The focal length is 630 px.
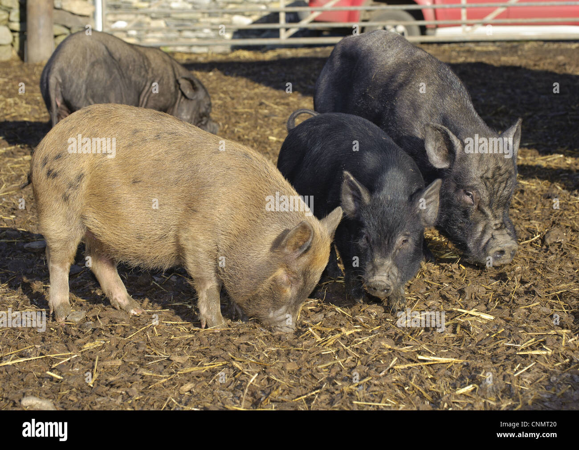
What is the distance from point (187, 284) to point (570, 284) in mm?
2898

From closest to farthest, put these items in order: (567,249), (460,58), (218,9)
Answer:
1. (567,249)
2. (460,58)
3. (218,9)

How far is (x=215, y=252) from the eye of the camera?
3.90 metres

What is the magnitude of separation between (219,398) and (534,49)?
1101 cm

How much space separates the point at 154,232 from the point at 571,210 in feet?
13.3

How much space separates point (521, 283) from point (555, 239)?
82cm

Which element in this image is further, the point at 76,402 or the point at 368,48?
the point at 368,48

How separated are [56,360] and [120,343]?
38 centimetres

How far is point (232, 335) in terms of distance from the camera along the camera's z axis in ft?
13.4

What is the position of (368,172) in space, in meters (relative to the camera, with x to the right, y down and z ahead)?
(0.58, -0.39, 4.64)

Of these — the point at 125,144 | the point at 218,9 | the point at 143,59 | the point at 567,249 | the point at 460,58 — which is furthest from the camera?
the point at 218,9

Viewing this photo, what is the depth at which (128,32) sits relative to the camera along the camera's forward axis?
1383cm

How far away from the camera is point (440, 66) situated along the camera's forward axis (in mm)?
5922

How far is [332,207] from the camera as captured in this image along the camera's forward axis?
4719mm

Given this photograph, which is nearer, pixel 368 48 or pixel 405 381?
pixel 405 381

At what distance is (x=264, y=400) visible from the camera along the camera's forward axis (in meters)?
3.42

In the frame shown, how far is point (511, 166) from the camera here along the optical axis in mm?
5043

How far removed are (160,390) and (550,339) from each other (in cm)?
242

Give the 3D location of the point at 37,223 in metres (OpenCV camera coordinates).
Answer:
(-2.25, -0.01, 5.63)

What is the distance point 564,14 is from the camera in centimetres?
1238

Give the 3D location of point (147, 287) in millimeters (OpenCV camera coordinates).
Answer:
(-1087, 475, 4824)

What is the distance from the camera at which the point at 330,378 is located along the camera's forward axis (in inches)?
144

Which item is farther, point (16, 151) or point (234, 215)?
point (16, 151)
